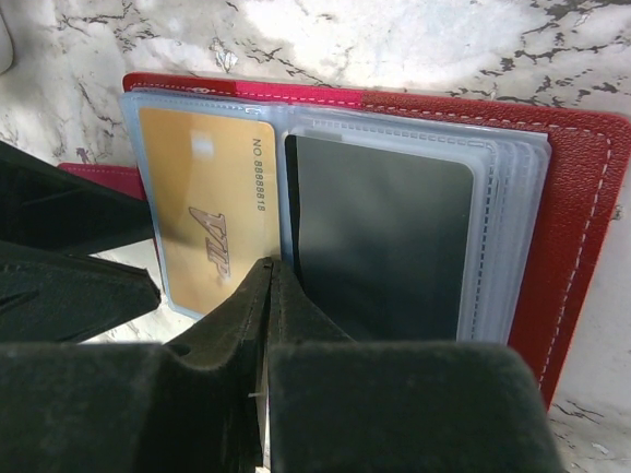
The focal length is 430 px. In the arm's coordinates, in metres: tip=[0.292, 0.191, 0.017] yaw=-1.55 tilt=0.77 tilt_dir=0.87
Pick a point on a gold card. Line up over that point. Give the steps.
Gold card: pixel (212, 164)
Spot straight below the gripper: (285, 262)
Error right in the picture ≈ -0.019 m
Error up in the picture ≈ 0.036 m
Picture right, in the arm's axes = (cos(yaw), sin(yaw)) = (cos(-1.55), sin(-1.55)) = (0.021, -1.000)
Picture up, in the arm's axes = (-sin(yaw), cos(yaw)) = (1.000, 0.021)
Move = error right × picture right + error up × picture up = -0.019 × (0.021, -1.000) + 0.036 × (1.000, 0.021) = (0.036, 0.020) m
New position = tip + move = (0.292, 0.191) + (0.036, 0.020) = (0.328, 0.211) m
Distance to move = √(0.036² + 0.020²) = 0.041 m
Lined up already (within 0.02 m)? 0.041 ≥ 0.02, so no
